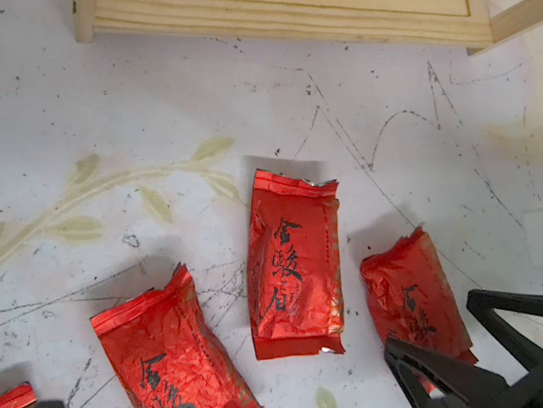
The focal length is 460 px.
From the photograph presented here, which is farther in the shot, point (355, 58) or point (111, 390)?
point (355, 58)

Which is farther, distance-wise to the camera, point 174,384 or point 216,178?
point 216,178

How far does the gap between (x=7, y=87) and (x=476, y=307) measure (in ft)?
1.04

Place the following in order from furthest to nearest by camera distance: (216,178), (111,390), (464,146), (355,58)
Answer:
(464,146)
(355,58)
(216,178)
(111,390)

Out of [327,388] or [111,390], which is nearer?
[111,390]

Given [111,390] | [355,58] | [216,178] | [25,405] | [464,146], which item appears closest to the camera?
[25,405]

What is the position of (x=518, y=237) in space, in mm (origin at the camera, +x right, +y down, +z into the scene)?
(193, 23, 374)

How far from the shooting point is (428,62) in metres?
0.35

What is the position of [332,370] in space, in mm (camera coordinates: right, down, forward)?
(37, 97, 299)

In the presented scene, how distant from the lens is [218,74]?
0.28m

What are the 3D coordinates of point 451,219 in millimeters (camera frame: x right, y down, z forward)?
(132, 9, 348)

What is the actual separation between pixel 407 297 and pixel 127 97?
206 millimetres

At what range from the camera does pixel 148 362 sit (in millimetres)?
227

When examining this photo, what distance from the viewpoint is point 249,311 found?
27.9 centimetres

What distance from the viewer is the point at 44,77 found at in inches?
9.39

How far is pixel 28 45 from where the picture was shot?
236 millimetres

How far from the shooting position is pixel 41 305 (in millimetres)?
232

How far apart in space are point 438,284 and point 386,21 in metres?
0.17

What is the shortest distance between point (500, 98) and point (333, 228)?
0.679ft

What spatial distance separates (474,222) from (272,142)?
17.2 cm

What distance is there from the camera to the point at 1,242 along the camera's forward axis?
0.23 metres

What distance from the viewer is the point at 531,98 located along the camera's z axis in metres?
0.40

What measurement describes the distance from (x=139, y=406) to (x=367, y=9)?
265 mm
